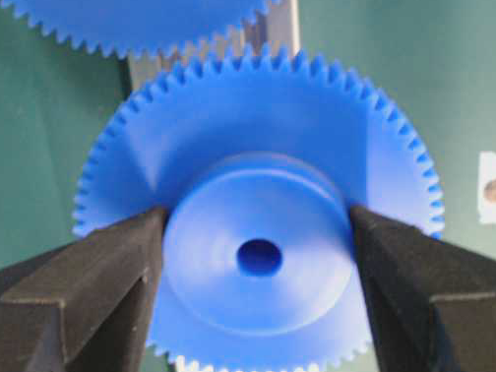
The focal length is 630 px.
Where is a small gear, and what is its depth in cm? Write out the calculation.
Position in the image: (258, 149)
Edge pixels: (172, 71), (357, 350)
Apparent size = √((357 − 172)² + (350 − 71)²) = 335 px
Real size ≈ 9.4 cm
Depth = focal length × real size ÷ apparent size = 630 × 9.4 ÷ 335 = 17.7 cm
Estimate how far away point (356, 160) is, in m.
0.17
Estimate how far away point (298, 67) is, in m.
0.16
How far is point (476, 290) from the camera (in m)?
0.10
